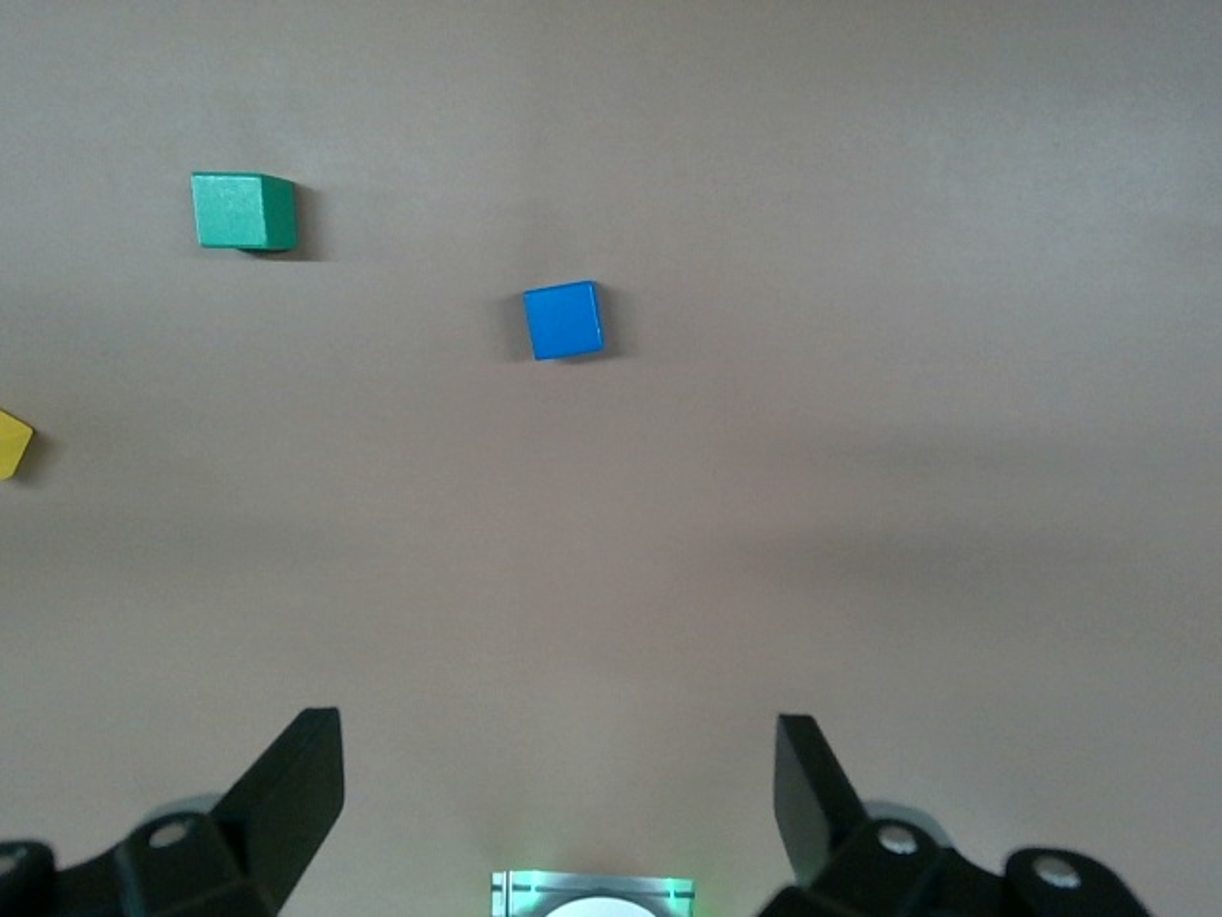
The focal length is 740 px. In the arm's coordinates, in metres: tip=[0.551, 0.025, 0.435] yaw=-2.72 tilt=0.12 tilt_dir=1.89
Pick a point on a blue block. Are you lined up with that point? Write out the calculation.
Blue block: pixel (562, 314)
Where the gripper would land: (602, 410)
Gap right in the picture ~ -0.027 m
Gap up in the picture ~ 0.078 m
Picture right, in the arm's axes = (cos(yaw), sin(yaw)) = (cos(-2.72), sin(-2.72)) = (-0.912, -0.409)
Picture up, in the arm's axes = (-sin(yaw), cos(yaw)) = (0.409, -0.912)
Move = gap right * picture right + gap up * picture up = -0.027 * (-0.912, -0.409) + 0.078 * (0.409, -0.912) = (0.057, -0.060) m
Target = tip + move = (0.551, 0.025) + (0.057, -0.060) = (0.608, -0.035) m
Distance to move = sqrt(0.057**2 + (-0.060)**2) = 0.083 m
Lined up (within 0.02 m)? 0.083 >= 0.02, so no
